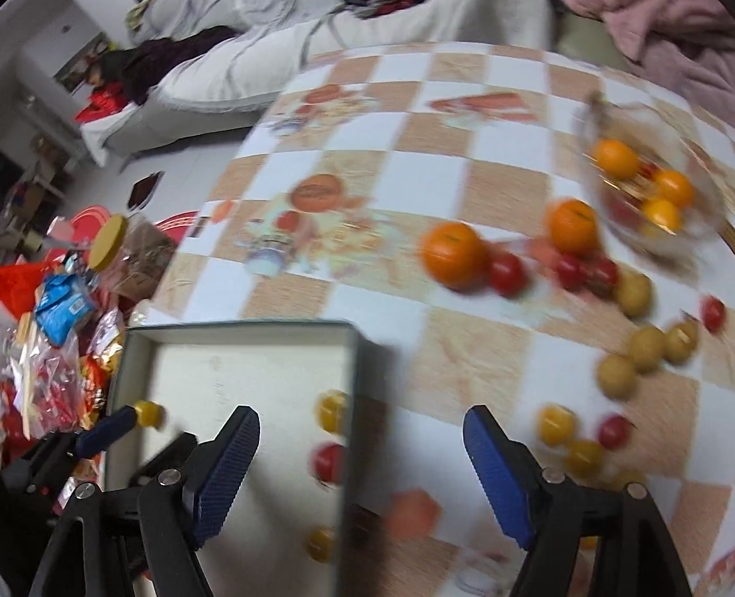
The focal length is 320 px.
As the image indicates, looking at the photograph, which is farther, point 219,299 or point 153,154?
point 153,154

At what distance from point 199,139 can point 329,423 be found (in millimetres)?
2000

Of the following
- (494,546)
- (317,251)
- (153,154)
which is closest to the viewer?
(494,546)

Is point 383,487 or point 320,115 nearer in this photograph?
point 383,487

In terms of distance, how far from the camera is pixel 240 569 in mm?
145

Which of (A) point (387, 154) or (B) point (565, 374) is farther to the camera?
(A) point (387, 154)

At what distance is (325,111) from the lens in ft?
1.023

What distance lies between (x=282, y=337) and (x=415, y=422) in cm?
9.4

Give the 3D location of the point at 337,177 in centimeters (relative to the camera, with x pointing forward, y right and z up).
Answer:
(26.0, -2.5, 10.3)

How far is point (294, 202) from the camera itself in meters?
0.261

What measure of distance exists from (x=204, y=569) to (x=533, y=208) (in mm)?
351

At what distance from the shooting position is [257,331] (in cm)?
19.0

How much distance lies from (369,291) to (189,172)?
5.556 ft

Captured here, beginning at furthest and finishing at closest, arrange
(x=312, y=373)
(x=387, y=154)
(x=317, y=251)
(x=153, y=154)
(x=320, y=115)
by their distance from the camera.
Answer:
(x=153, y=154) > (x=320, y=115) > (x=387, y=154) > (x=317, y=251) > (x=312, y=373)

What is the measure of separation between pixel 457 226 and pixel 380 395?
4.16 inches

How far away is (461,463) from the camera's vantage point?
5.92 inches

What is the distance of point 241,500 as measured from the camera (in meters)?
0.167

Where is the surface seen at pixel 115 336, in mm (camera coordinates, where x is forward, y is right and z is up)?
(447, -451, -56)

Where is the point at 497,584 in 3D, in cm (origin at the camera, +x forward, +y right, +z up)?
(11.3, 7.4, -15.3)

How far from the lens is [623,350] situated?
14.4 cm

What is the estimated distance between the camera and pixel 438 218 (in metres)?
0.215

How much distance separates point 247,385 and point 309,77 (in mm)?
396

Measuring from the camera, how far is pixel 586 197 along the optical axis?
189mm
